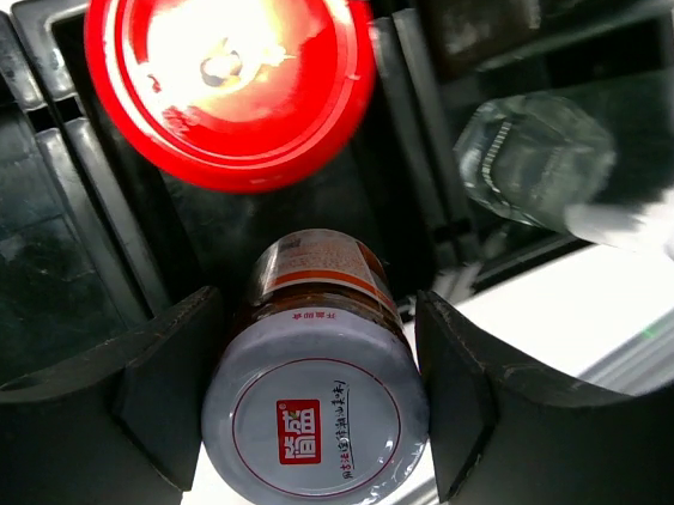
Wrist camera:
Prompt: Depth-wise, the point at (648,22) or the point at (334,395): which comes first?
Response: The point at (334,395)

Prompt: Depth-wise, the point at (42,502) or the point at (269,204): which comes first?
Response: The point at (42,502)

Prompt: Depth-wise, the point at (5,119) or the point at (141,487): which comes first?
Response: The point at (141,487)

Prompt: In this picture, how far from the camera is the point at (451,365) (millimeters)?
Response: 98 millimeters

Prompt: how far apart the point at (42,502) and the point at (451,365)
(Unit: millimeters)
Response: 73 millimeters

